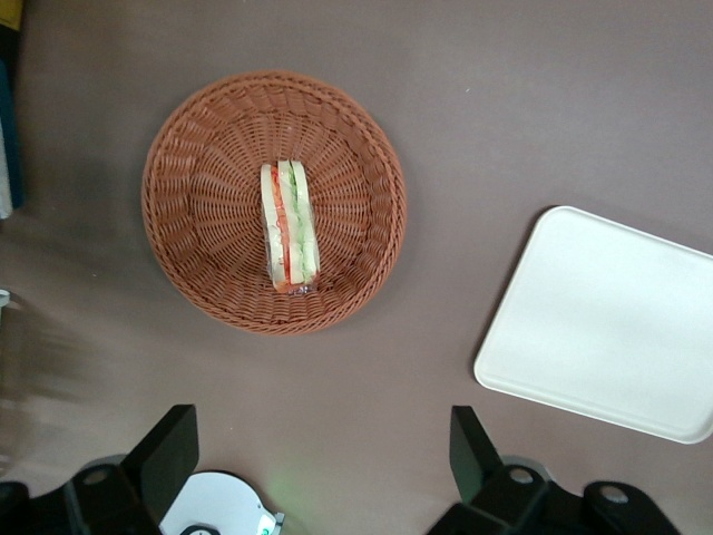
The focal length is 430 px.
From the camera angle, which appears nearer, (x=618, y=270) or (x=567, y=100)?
(x=567, y=100)

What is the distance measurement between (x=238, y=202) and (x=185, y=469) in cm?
41.4

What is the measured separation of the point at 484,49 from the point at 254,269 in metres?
0.374

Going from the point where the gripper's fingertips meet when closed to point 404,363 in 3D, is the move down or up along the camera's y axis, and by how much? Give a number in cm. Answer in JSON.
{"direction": "down", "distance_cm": 7.3}

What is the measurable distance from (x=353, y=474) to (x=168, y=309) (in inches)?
14.22

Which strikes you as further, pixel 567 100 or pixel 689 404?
pixel 689 404

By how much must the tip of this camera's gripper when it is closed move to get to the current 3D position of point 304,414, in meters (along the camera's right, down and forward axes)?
(-0.066, 0.149, 0.455)

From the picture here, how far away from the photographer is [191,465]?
14.5 centimetres

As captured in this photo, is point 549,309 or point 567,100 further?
point 549,309

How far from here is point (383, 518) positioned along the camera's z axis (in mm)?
673

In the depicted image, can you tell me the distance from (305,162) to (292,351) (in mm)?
253

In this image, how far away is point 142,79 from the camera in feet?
1.612

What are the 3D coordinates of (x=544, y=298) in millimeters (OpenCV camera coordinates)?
(245, 33, 571)

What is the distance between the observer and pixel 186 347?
58.6 centimetres

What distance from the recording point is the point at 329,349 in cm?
59.0

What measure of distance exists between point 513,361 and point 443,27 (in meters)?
0.431

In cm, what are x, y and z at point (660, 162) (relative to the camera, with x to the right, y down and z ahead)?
(36.9, -13.7, 52.7)

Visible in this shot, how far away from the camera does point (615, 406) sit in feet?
2.037

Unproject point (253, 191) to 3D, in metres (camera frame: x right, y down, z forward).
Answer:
(-0.126, -0.098, 0.514)

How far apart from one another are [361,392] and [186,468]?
0.484 metres

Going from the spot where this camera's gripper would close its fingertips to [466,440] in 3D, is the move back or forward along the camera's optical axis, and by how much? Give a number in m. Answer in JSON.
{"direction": "back", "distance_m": 0.041}

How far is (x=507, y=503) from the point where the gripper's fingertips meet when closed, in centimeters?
8.2

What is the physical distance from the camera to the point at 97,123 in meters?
0.503

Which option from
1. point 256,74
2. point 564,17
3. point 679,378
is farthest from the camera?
point 679,378

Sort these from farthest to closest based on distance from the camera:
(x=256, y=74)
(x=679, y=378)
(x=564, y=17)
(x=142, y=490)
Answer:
1. (x=679, y=378)
2. (x=564, y=17)
3. (x=256, y=74)
4. (x=142, y=490)

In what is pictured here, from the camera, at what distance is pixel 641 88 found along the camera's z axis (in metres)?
0.503

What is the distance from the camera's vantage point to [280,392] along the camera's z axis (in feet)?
1.994
